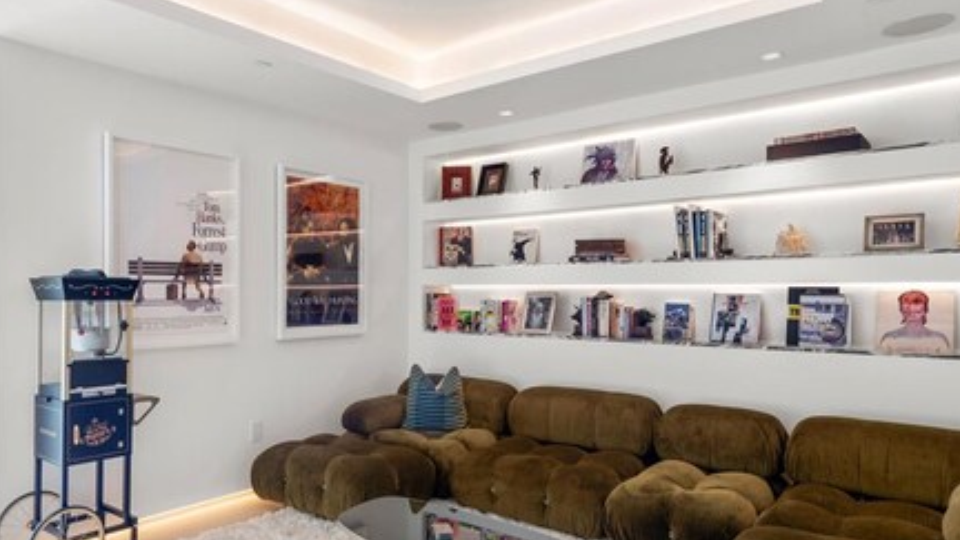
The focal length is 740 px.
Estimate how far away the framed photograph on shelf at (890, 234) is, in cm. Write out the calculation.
Opposite edges: (863, 232), (925, 230)
Physical span ≈ 32.3 cm
Span in the image = √((925 - 863)² + (232 - 230)²) = 62 px
Distance = focal length · physical span / span in the image = 740 · 32.3 / 62 = 385.5 cm
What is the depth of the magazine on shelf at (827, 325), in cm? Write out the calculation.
Opposite edges: (824, 294), (824, 349)
Physical span ≈ 30.7 cm
Span in the image = 349 - 294 = 55 px
Distance = focal length · physical span / span in the image = 740 · 30.7 / 55 = 413.1 cm
